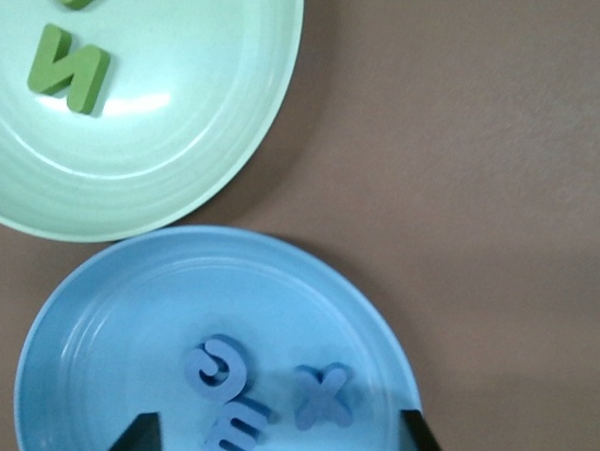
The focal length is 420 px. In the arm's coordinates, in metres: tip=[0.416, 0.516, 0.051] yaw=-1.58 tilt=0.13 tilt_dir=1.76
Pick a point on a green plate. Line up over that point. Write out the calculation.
Green plate: pixel (196, 79)
Where the gripper would land: (296, 377)
Offset right in the picture ≈ -0.046 m
Offset up in the picture ≈ 0.142 m
Picture right, in the arm's axes = (cos(yaw), sin(yaw)) = (cos(-1.58), sin(-1.58)) = (-0.009, -1.000)
Picture up, in the arm's axes = (-sin(yaw), cos(yaw)) = (1.000, -0.009)
Move = offset right · picture right + offset up · picture up = -0.046 · (-0.009, -1.000) + 0.142 · (1.000, -0.009) = (0.142, 0.045) m
Goal = tip + move = (0.416, 0.516) + (0.142, 0.045) = (0.558, 0.561) m
Distance to move = √(0.142² + 0.045²) = 0.149 m
Lined up to begin with (within 0.02 m)? 0.149 ≥ 0.02, so no
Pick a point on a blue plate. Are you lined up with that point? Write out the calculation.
Blue plate: pixel (112, 339)
Where the gripper would land: (296, 377)
Offset right in the picture ≈ -0.096 m
Offset up in the picture ≈ 0.015 m
Picture right, in the arm's axes = (cos(yaw), sin(yaw)) = (cos(-1.58), sin(-1.58)) = (-0.009, -1.000)
Picture up, in the arm's axes = (-sin(yaw), cos(yaw)) = (1.000, -0.009)
Move = offset right · picture right + offset up · picture up = -0.096 · (-0.009, -1.000) + 0.015 · (1.000, -0.009) = (0.016, 0.096) m
Goal = tip + move = (0.416, 0.516) + (0.016, 0.096) = (0.432, 0.612) m
Distance to move = √(0.016² + 0.096²) = 0.097 m
Lined up (within 0.02 m)? 0.097 ≥ 0.02, so no
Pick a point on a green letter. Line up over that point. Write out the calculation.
Green letter: pixel (56, 70)
Where the gripper would land: (296, 377)
Offset right in the picture ≈ -0.114 m
Offset up in the picture ≈ 0.147 m
Picture right, in the arm's axes = (cos(yaw), sin(yaw)) = (cos(-1.58), sin(-1.58)) = (-0.009, -1.000)
Picture up, in the arm's axes = (-sin(yaw), cos(yaw)) = (1.000, -0.009)
Move = offset right · picture right + offset up · picture up = -0.114 · (-0.009, -1.000) + 0.147 · (1.000, -0.009) = (0.148, 0.113) m
Goal = tip + move = (0.416, 0.516) + (0.148, 0.113) = (0.564, 0.629) m
Distance to move = √(0.148² + 0.113²) = 0.186 m
Lined up to begin with (within 0.02 m)? 0.186 ≥ 0.02, so no
